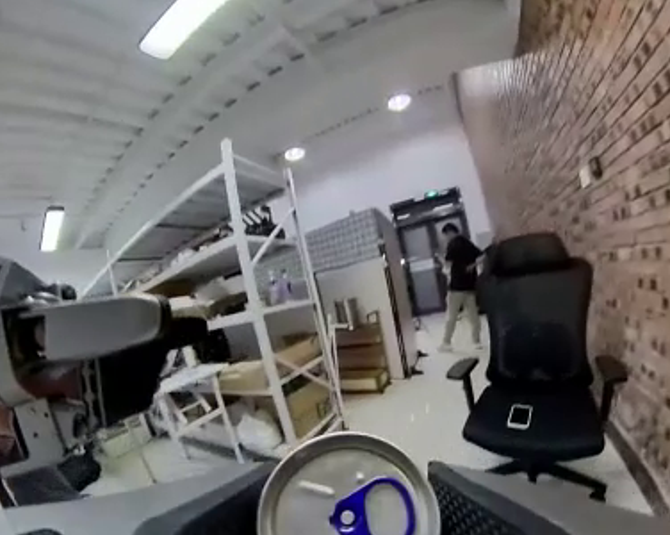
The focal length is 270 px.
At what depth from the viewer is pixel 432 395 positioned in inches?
80.33

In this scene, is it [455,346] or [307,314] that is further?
[455,346]

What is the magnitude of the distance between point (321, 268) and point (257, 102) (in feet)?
5.656

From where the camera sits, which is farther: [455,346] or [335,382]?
[455,346]

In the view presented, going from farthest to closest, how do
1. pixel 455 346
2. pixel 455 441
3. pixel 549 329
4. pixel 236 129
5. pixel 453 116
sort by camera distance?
pixel 453 116
pixel 455 346
pixel 236 129
pixel 455 441
pixel 549 329

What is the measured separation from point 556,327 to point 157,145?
3.375 meters

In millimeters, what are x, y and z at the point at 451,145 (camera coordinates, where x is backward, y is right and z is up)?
(-5798, 2602, 2886)

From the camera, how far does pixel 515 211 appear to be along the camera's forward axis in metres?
2.942

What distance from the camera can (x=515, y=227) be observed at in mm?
3071

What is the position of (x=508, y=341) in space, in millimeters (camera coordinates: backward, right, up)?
(-1052, 796, -311)

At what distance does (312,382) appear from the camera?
1.616m

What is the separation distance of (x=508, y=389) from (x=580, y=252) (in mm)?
1063

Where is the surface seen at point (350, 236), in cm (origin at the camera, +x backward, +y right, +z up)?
(-280.5, 15.4, 32.5)

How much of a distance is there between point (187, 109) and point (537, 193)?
119.87 inches

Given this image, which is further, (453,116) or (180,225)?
(453,116)

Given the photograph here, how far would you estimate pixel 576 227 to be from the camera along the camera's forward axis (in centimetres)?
133.7

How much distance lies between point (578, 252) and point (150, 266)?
12.787ft

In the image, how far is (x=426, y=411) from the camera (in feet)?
5.846

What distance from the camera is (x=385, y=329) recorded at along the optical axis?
2.572 metres

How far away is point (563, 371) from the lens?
2.840ft

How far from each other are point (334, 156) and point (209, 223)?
5025 millimetres

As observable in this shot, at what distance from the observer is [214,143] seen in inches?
97.28

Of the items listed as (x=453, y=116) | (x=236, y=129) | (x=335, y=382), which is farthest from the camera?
(x=453, y=116)
